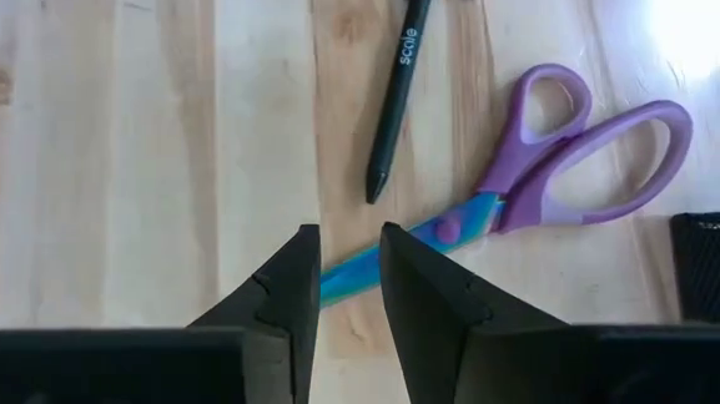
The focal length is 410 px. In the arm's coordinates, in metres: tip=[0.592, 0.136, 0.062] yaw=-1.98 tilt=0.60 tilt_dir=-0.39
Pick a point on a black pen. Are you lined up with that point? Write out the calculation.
Black pen: at (388, 122)
Where the gripper would land if lowered straight down: (346, 258)
Offset right in the image: about 0.019 m
Offset up in the image: about 0.059 m
Image right, in the arm's axes = (cos(yaw), sin(yaw)) = (cos(-1.98), sin(-1.98)) = (-0.398, -0.917)
Image up, in the arm's axes = (-sin(yaw), cos(yaw)) = (0.917, -0.398)
Move = offset right * image right + offset up * image up = 0.019 * (-0.398, -0.917) + 0.059 * (0.917, -0.398) = (0.047, -0.041) m
Goal = tip + move = (0.592, 0.136) + (0.047, -0.041) = (0.639, 0.095) m
Distance to move = sqrt(0.047^2 + (-0.041)^2) = 0.062 m
Lined up (within 0.02 m)? 0.062 >= 0.02, so no
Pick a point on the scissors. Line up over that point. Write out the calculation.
Scissors: at (510, 205)
Where the gripper would land if lowered straight down: (346, 258)
Offset right in the image: about 0.070 m
Offset up in the image: about 0.023 m
Image right, in the arm's axes = (cos(yaw), sin(yaw)) = (cos(-1.98), sin(-1.98)) = (-0.398, -0.917)
Image up, in the arm's axes = (-sin(yaw), cos(yaw)) = (0.917, -0.398)
Move = offset right * image right + offset up * image up = 0.070 * (-0.398, -0.917) + 0.023 * (0.917, -0.398) = (-0.007, -0.073) m
Goal = tip + move = (0.592, 0.136) + (-0.007, -0.073) = (0.585, 0.063) m
Distance to move = sqrt((-0.007)^2 + (-0.073)^2) = 0.073 m
Already lined up (within 0.02 m)? 0.073 >= 0.02, so no
